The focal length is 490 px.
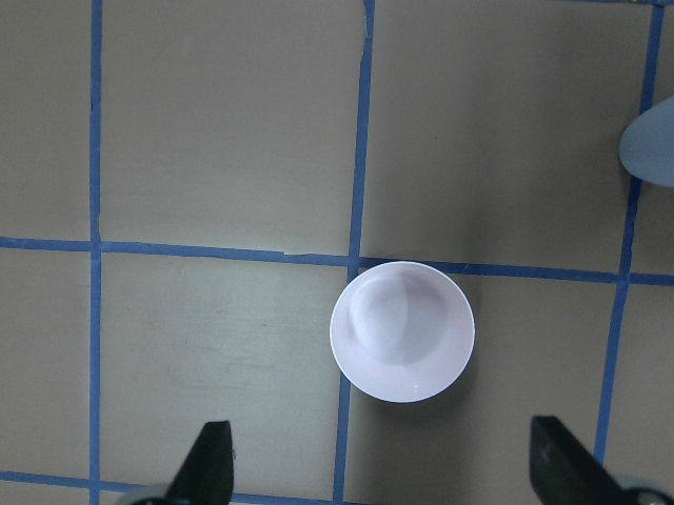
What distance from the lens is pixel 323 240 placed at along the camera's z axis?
445mm

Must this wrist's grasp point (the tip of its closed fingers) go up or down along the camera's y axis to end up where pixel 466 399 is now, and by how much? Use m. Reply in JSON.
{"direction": "down", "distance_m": 0.077}

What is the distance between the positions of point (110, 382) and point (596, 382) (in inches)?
18.01

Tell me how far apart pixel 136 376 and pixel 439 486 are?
309 mm

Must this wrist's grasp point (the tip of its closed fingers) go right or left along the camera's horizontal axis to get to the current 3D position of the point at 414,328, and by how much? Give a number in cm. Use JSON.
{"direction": "right", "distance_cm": 5.6}

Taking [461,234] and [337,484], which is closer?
[461,234]

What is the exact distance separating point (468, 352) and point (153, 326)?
289 mm

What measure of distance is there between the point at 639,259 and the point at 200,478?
438 millimetres

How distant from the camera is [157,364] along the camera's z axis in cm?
46.6

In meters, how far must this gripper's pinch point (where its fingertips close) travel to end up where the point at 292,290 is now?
0.298

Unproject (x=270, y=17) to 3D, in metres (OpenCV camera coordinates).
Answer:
(-0.061, -0.207, 0.425)

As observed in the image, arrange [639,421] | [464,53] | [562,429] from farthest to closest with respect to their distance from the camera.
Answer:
[639,421] → [464,53] → [562,429]

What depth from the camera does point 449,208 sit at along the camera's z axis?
0.436m

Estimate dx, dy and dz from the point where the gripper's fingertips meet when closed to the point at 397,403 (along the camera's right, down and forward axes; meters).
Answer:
(0.042, 0.083, 0.298)

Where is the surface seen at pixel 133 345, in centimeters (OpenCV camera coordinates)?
(-19.7, 8.7, 46.6)

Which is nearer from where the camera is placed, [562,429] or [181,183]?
[562,429]

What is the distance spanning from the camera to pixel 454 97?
0.424 meters

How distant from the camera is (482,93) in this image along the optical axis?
1.387ft

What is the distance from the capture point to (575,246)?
0.434 m

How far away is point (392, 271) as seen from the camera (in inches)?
16.91

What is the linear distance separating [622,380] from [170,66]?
0.497 m

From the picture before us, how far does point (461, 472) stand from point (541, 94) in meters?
0.353

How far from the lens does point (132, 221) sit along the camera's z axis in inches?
17.78

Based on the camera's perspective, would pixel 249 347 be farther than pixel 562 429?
Yes

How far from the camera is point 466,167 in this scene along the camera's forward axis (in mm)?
431

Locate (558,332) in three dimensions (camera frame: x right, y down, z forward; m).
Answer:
(0.198, 0.071, 0.443)

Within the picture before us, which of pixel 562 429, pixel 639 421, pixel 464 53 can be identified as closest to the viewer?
pixel 562 429
